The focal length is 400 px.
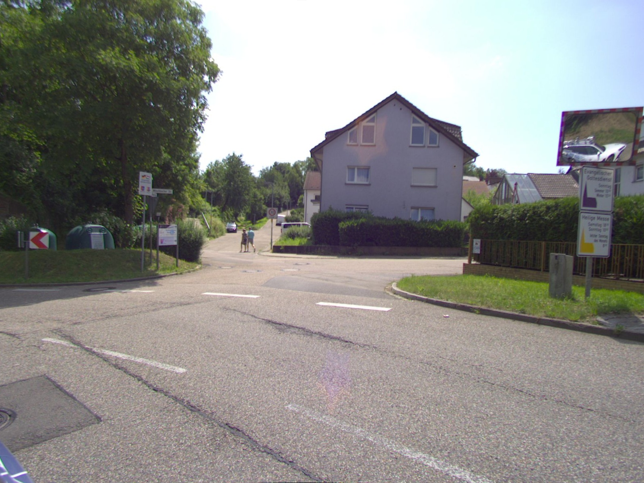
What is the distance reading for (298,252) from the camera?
2602 centimetres

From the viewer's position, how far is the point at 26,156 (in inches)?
768

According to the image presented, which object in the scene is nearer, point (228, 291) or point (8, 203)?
point (228, 291)

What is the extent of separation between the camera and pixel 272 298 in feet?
29.6

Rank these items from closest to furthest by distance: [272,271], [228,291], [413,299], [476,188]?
[413,299] < [228,291] < [272,271] < [476,188]

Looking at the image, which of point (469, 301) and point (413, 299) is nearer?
point (469, 301)

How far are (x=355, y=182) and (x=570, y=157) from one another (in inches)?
901

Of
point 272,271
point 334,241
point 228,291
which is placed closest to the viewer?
point 228,291

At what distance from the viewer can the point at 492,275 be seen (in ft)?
38.5

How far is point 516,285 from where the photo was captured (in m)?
9.05

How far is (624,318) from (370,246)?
18.7 meters

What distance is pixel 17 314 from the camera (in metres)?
7.51

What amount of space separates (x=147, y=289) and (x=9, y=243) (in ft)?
26.7

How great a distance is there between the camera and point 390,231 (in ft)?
80.7

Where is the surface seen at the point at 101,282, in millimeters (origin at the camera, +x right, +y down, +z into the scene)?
(-6821, 1226, 12109)

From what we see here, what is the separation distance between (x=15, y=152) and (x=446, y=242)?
2328 cm

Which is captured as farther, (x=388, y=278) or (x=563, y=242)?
(x=388, y=278)

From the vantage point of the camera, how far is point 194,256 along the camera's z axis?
18173 millimetres

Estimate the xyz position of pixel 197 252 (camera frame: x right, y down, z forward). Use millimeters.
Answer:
(-5798, 522, 18356)

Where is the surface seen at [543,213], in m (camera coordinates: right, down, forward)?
(5.72, -0.72, 10.63)

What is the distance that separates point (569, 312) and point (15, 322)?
912 centimetres

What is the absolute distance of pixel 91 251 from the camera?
13.9 meters

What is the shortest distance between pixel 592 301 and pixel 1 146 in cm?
2334
